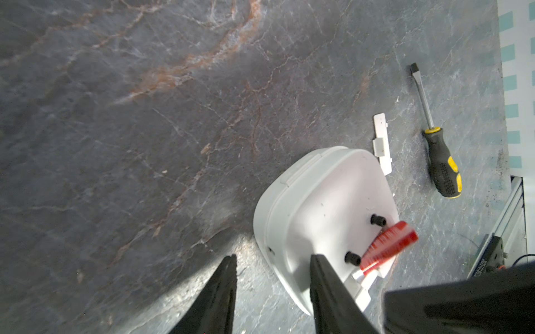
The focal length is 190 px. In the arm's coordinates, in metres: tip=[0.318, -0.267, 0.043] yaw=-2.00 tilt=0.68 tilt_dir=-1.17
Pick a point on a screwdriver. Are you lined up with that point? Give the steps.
Screwdriver: at (443, 166)
Going straight down, the gripper lands at: (247, 245)
Offset right in the image ≈ 0.236 m
Offset up in the image ≈ 0.047 m
Image right, in the arm's axes = (cos(yaw), sin(yaw)) = (cos(-2.00), sin(-2.00)) = (-0.416, -0.909)
Image up, in the arm's axes = (-sin(yaw), cos(yaw)) = (0.909, -0.416)
Move = offset right × image right + offset up × image up = 0.236 × (-0.416, -0.909) + 0.047 × (0.909, -0.416) = (-0.055, -0.234) m
New position = tip + move = (0.318, -0.267) + (-0.055, -0.234) = (0.263, -0.501) m
Length of the move = √((-0.055)² + (-0.234)²) = 0.240 m
Lined up (within 0.02 m)? 0.240 ≥ 0.02, so no
